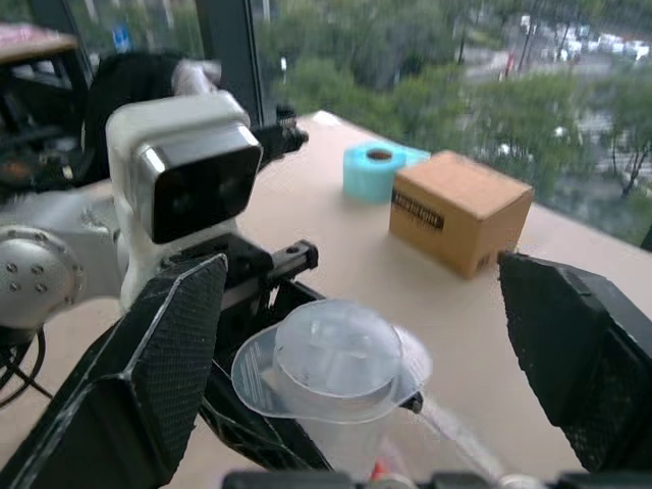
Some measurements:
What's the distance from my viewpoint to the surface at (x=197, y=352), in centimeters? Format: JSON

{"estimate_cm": 8.1}

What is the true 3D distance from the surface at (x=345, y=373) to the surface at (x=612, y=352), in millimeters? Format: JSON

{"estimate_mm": 71}

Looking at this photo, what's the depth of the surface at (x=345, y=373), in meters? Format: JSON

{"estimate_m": 0.119}

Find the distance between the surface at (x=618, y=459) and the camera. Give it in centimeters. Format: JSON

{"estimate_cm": 6.3}

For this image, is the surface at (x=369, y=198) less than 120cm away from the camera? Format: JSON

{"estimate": true}

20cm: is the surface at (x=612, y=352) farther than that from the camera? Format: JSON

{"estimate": false}

